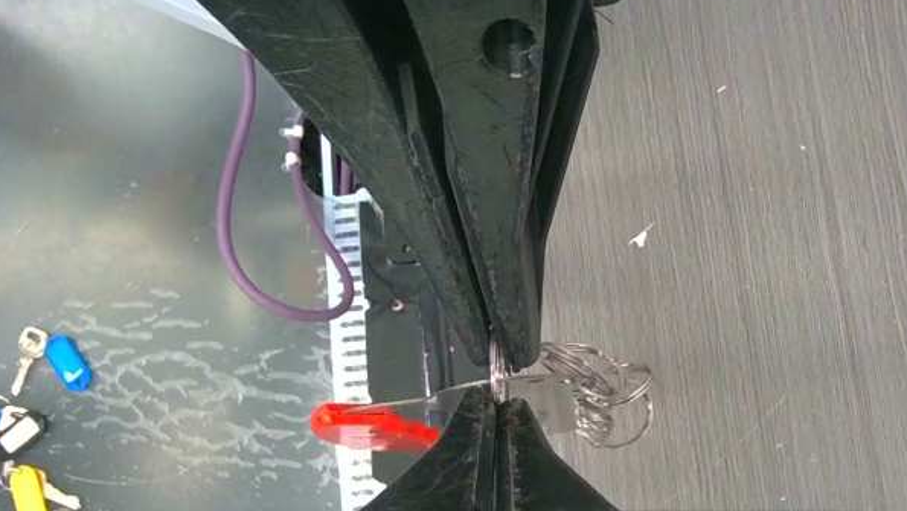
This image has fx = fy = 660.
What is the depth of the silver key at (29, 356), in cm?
51.2
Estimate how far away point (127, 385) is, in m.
0.50
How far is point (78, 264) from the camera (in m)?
0.51
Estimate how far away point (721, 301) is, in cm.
44.9
